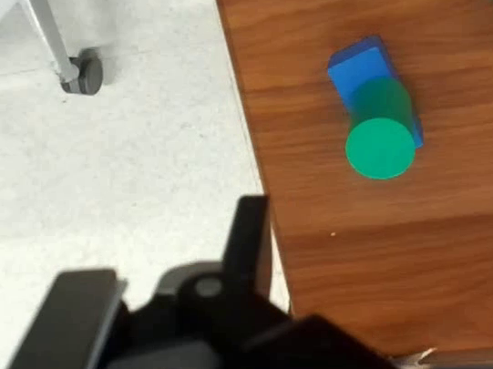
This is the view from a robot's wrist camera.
The real width of the cylinder is roughly 25 mm.
Between the cylinder and the blue block, the one more in the foreground is the cylinder.
